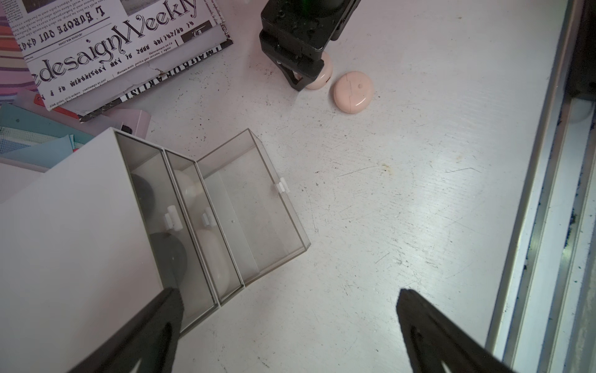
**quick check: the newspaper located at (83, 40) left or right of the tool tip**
left

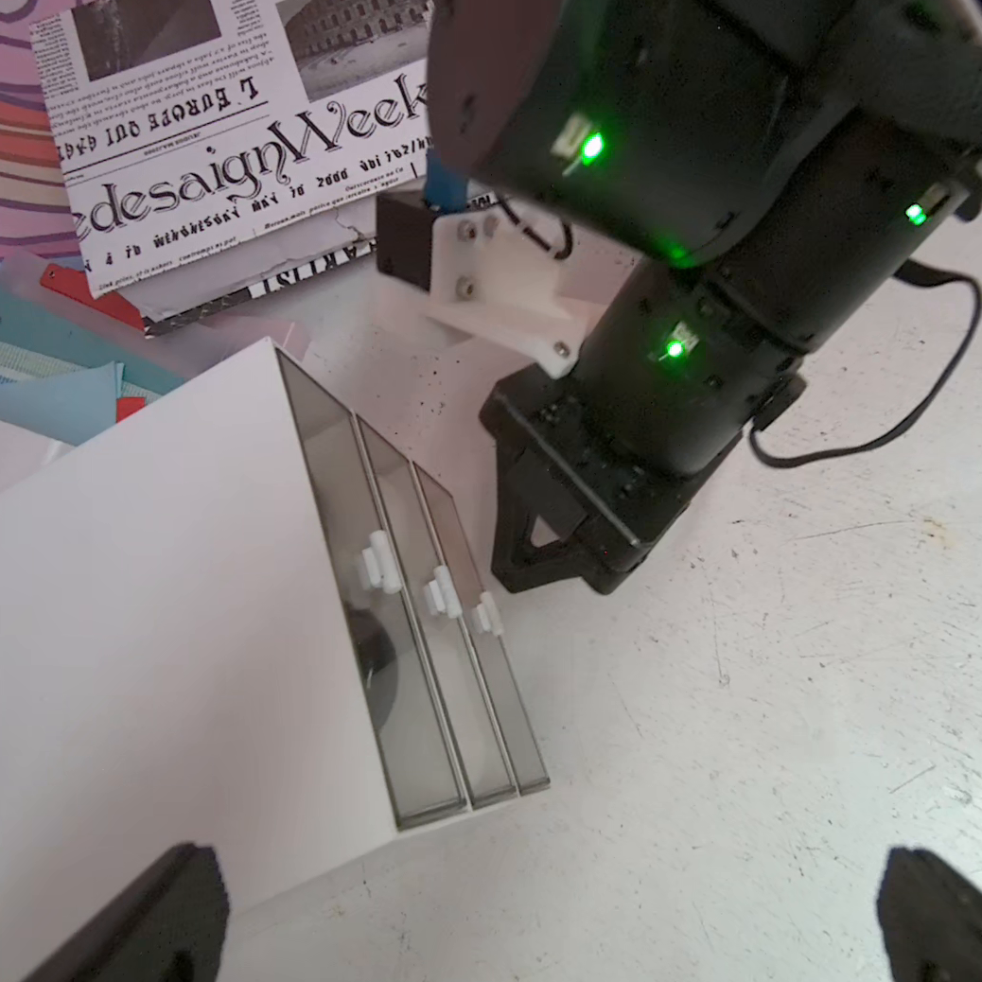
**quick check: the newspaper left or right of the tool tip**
left

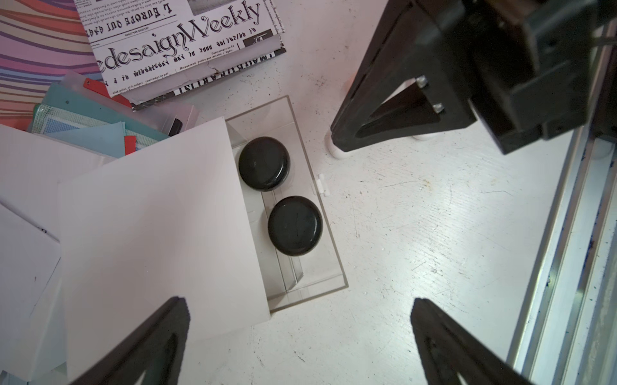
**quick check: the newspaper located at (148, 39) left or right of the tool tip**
left

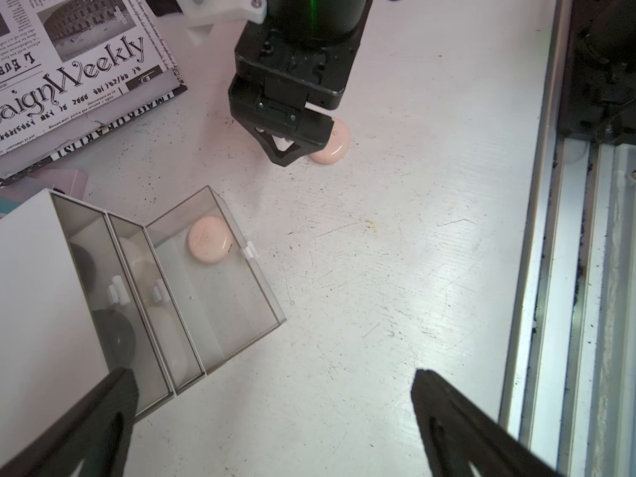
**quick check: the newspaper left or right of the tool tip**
left

